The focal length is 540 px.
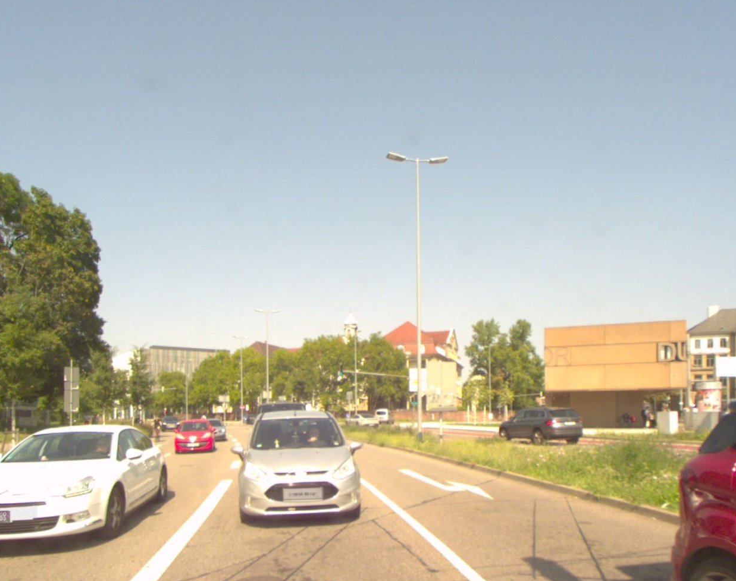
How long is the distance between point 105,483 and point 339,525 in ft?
10.7

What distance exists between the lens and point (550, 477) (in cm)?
1021

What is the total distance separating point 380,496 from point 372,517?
1.92m

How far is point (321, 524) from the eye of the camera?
732 centimetres

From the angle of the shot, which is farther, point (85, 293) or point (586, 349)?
point (586, 349)

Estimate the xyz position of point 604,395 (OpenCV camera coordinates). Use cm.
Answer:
(1820, 826, 4254)

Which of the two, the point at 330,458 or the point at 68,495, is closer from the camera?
the point at 68,495

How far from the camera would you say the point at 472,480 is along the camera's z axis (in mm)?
11732

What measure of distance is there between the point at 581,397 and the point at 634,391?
3763 mm

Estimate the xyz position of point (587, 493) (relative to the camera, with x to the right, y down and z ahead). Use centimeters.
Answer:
(358, 329, 859)

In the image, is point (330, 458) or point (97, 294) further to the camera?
point (97, 294)

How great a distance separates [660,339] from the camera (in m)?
39.1

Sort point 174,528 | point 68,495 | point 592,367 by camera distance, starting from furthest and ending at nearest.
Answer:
point 592,367 → point 174,528 → point 68,495

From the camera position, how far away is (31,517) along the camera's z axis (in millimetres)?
5416

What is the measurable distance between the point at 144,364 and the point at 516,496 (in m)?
35.3

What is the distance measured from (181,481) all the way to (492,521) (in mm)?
8514

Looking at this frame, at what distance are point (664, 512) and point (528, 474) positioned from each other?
8.24 meters

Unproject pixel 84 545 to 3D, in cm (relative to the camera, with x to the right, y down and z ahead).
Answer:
(-326, 287, 555)

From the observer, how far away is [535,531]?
6753 mm

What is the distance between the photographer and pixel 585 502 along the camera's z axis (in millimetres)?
8140

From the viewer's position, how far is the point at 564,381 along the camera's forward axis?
40342 millimetres

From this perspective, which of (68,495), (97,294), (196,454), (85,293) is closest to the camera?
(68,495)

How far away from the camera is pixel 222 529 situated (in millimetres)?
7189
